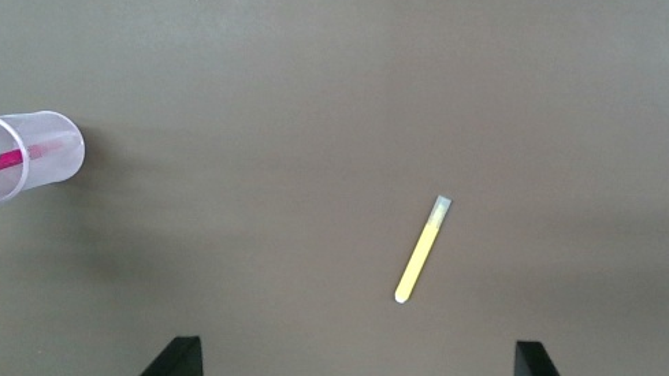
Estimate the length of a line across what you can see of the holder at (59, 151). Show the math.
Physical size ≈ 8.0 cm
Edge pixels: (19, 113), (22, 190)
Size in the image = √((22 − 19)² + (190 − 113)²) = 77 px
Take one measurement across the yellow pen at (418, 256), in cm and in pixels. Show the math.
Physical size ≈ 13.6 cm
Edge pixels: (398, 303), (445, 197)
Size in the image = √((445 − 398)² + (303 − 197)²) = 116 px
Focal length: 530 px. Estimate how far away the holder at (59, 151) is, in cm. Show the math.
Distance from the camera = focal length × physical size ÷ size in the image = 530 × 8.0 ÷ 77 = 55.1 cm
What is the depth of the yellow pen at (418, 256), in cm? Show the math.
Distance from the camera = focal length × physical size ÷ size in the image = 530 × 13.6 ÷ 116 = 62.1 cm
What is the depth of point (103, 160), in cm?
60.8
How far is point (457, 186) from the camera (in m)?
0.597
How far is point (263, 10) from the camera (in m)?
0.577
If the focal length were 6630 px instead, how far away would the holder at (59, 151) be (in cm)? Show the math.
Distance from the camera = focal length × physical size ÷ size in the image = 6630 × 8.0 ÷ 77 = 688.8 cm
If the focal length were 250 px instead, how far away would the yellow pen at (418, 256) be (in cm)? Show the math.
Distance from the camera = focal length × physical size ÷ size in the image = 250 × 13.6 ÷ 116 = 29.3 cm
